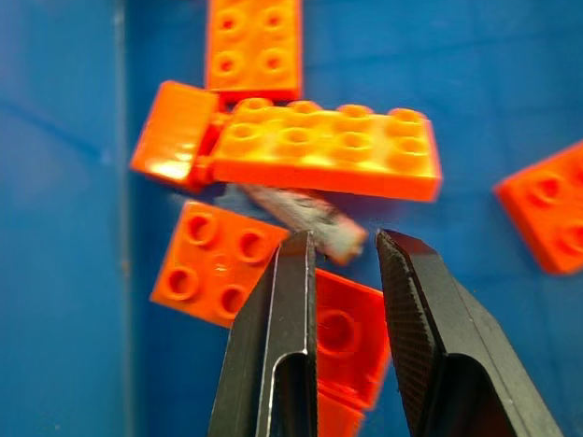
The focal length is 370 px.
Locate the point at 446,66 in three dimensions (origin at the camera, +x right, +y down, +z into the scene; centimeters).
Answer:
(5.8, -5.7, 13.7)

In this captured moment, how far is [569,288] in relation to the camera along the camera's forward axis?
4.62 inches

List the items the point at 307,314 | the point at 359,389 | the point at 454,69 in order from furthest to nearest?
the point at 454,69 → the point at 359,389 → the point at 307,314

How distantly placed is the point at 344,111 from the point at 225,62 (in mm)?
47

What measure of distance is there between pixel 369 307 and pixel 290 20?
10.3cm

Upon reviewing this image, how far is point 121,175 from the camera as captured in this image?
0.137 metres

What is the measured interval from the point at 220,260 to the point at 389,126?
67 millimetres

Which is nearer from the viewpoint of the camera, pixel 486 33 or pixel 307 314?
pixel 307 314

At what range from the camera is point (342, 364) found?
102 mm

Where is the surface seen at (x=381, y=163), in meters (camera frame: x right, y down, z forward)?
(0.027, -0.016, 0.109)

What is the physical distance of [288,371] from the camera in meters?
0.061

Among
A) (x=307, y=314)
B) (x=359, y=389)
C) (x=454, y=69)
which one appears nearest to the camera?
(x=307, y=314)

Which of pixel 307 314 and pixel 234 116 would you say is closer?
pixel 307 314

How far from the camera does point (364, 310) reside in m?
0.105

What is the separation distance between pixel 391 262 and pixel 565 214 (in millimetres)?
67

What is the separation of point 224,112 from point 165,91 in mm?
21

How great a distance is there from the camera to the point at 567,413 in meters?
0.113

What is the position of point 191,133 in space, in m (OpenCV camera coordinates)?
(-0.034, -0.029, 0.124)

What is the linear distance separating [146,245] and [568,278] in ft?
0.466

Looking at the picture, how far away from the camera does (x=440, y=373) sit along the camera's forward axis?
0.201ft

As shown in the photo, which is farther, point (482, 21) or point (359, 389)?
point (482, 21)

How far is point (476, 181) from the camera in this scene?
0.414 ft

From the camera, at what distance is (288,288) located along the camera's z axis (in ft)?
0.240
